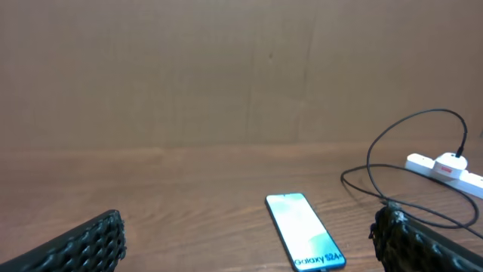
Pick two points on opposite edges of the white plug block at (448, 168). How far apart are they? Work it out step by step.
Physical span ≈ 6.1 cm
Endpoints: (443, 181), (454, 155)
Apparent span = √((454 − 443)² + (181 − 155)²) = 28 px
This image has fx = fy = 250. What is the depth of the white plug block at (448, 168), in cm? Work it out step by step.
Distance from the camera = focal length × physical span / apparent span = 250 × 6.1 / 28 = 54.5 cm
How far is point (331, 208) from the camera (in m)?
0.447
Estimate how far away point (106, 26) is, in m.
0.508
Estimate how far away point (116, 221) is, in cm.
8.7
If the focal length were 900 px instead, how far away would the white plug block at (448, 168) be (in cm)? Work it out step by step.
Distance from the camera = focal length × physical span / apparent span = 900 × 6.1 / 28 = 196.1 cm
